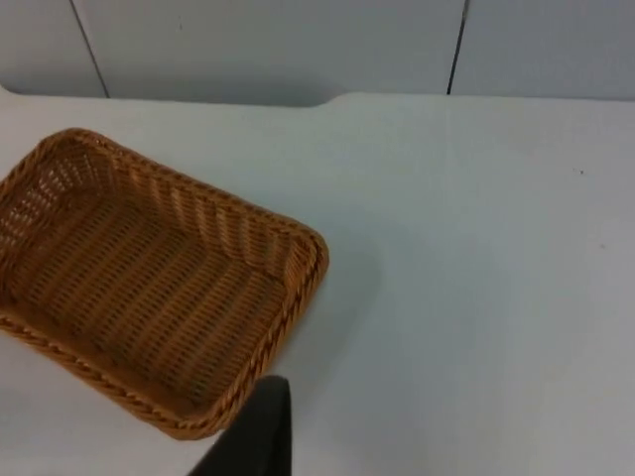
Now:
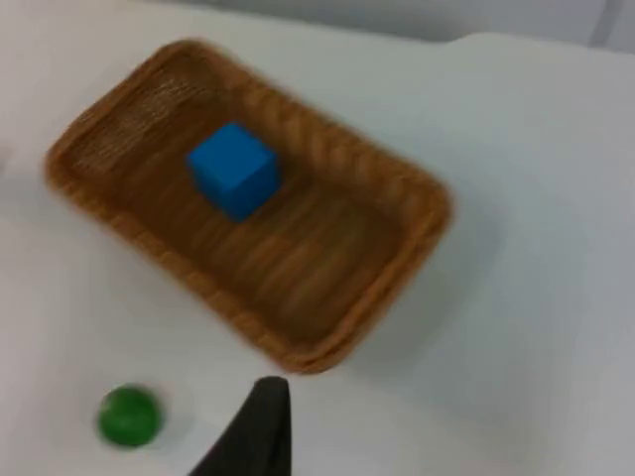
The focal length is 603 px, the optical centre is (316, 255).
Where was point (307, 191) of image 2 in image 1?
[196, 261]
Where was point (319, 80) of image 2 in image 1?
[203, 156]
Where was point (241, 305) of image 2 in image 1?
[131, 379]
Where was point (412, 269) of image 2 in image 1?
[294, 321]
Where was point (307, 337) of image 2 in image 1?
[204, 402]
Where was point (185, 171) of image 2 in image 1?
[73, 255]
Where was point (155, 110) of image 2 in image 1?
[39, 200]
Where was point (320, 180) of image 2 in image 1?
[209, 249]
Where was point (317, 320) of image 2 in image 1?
[214, 384]
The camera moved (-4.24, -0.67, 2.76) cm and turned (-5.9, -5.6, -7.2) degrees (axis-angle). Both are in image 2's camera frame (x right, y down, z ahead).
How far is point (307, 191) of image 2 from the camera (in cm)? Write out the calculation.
Same point in image 1: (196, 261)
Lens distortion: small
With the camera's turn undone = (196, 261) rotated by (5.9, 5.6, 7.2) degrees = (260, 188)
Shift in x = 260 - 307 = -47 px
Pixels from centre = 260 - 316 = -56 px
Depth = (focal length * move right - pixels from centre * move ahead) / shift = (603 * (-4.24) - (-56) * 2.76) / (-47) = (-2556.72 - (-154.56)) / (-47) = -2402.16 / (-47) = 51.1 cm
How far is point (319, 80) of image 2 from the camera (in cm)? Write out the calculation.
Same point in image 1: (203, 156)
Lens distortion: small
With the camera's turn undone = (203, 156) rotated by (5.9, 5.6, 7.2) degrees = (278, 83)
Shift in x = 278 - 319 = -41 px
Pixels from centre = 278 - 316 = -38 px
Depth = (focal length * move right - pixels from centre * move ahead) / shift = (603 * (-4.24) - (-38) * 2.76) / (-41) = (-2556.72 - (-104.88)) / (-41) = -2451.84 / (-41) = 59.8 cm
